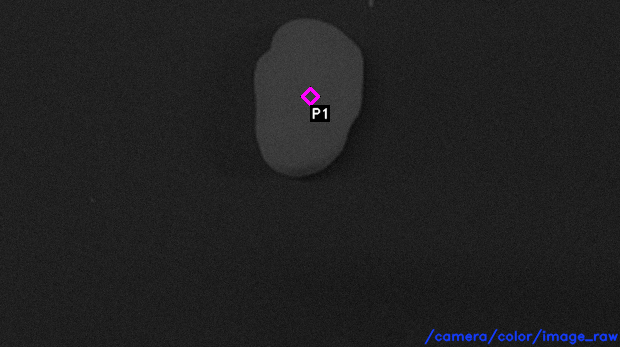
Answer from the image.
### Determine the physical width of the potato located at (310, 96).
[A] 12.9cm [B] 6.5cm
[B] 6.5cm

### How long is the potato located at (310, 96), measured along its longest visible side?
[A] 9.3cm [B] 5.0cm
[A] 9.3cm

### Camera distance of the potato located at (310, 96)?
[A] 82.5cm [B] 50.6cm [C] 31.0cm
[B] 50.6cm

